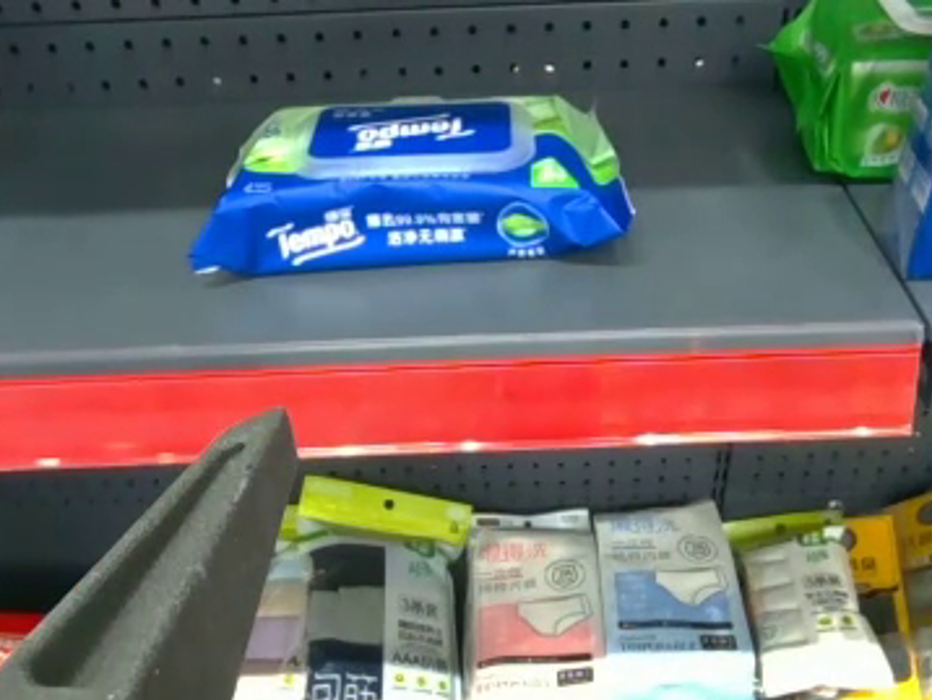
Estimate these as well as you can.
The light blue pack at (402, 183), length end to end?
I make the light blue pack at (402, 183) about 18.1 cm.

